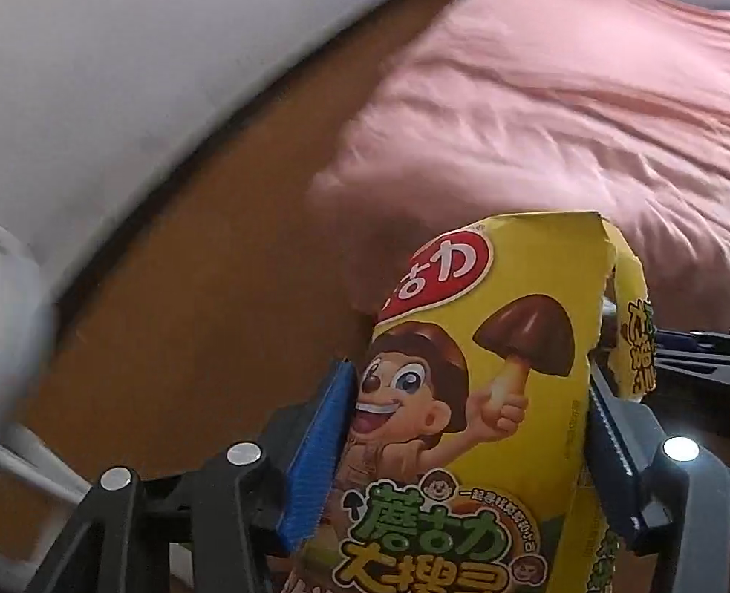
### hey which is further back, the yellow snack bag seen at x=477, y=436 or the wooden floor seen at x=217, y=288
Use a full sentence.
Between the wooden floor seen at x=217, y=288 and the yellow snack bag seen at x=477, y=436, the one that lies farther from the camera is the wooden floor.

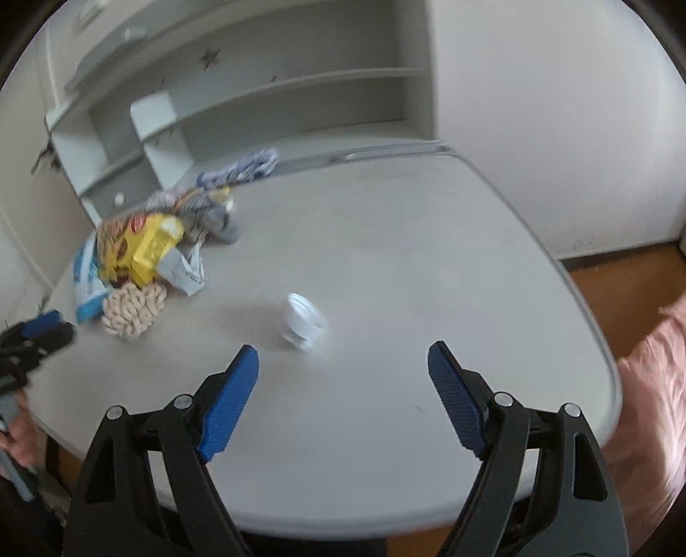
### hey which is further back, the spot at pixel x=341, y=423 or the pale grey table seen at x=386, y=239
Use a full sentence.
Between the pale grey table seen at x=386, y=239 and the spot at pixel x=341, y=423, the one that lies farther from the camera is the pale grey table seen at x=386, y=239.

